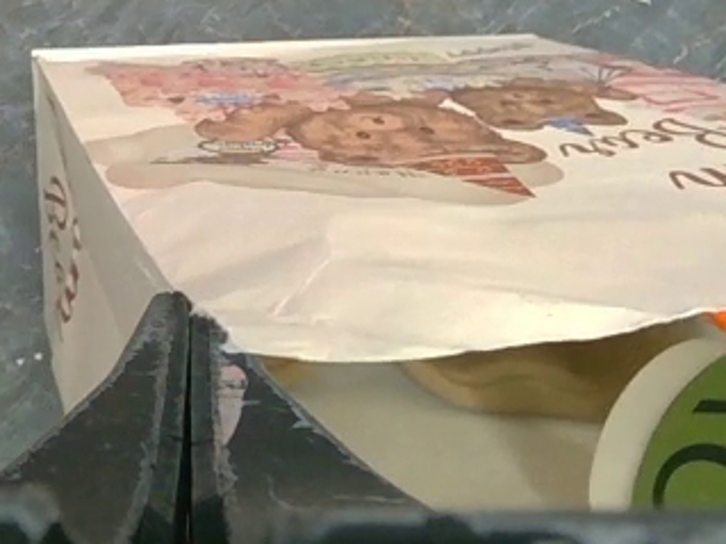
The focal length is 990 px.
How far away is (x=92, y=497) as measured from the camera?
7.6 centimetres

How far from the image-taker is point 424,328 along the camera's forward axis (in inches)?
5.73

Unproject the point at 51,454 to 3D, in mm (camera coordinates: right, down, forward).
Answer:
(-28, 16, 86)

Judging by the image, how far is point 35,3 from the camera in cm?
42.7

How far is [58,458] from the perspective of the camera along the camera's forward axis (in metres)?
0.085

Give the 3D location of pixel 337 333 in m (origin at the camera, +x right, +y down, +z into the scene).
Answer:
(-0.004, 0.008, 0.141)

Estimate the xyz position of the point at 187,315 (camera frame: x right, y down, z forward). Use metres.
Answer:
(-0.024, 0.006, 0.131)

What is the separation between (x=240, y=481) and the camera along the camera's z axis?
8.1 cm

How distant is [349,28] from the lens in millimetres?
475

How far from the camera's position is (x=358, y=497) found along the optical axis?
3.10 inches

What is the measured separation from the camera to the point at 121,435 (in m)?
0.090

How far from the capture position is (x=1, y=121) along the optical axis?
1.330ft
